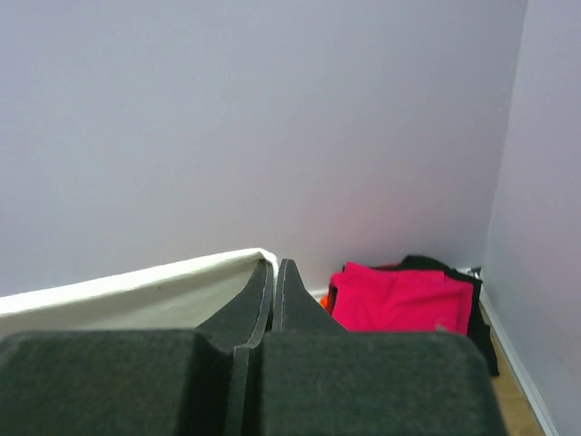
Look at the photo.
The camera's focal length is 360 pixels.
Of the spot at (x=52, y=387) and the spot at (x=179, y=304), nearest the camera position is the spot at (x=52, y=387).
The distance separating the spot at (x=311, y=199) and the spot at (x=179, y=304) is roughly 51 centimetres.
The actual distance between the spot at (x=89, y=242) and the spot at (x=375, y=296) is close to 60 centimetres.
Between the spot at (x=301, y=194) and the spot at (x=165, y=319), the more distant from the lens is the spot at (x=301, y=194).
